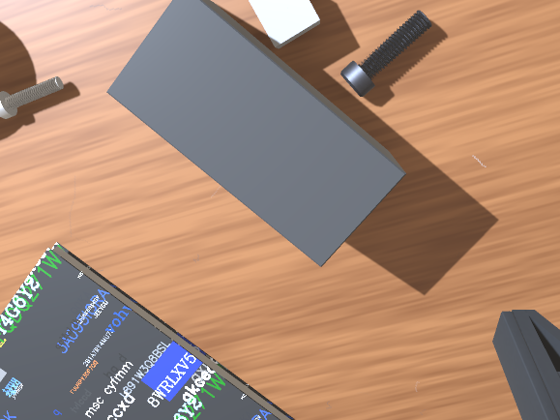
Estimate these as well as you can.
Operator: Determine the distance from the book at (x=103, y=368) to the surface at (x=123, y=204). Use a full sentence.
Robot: The book at (x=103, y=368) and the surface at (x=123, y=204) sit about 10.7 cm from each other.
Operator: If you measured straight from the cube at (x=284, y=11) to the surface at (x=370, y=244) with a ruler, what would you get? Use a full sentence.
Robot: Measured point to point, the cube at (x=284, y=11) and the surface at (x=370, y=244) are 14.4 cm apart.
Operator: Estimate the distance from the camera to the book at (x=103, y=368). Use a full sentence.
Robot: Looking through the camera, the book at (x=103, y=368) is about 36.6 cm away.
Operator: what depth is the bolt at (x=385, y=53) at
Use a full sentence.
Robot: From the lens, the bolt at (x=385, y=53) is about 30.6 cm away.
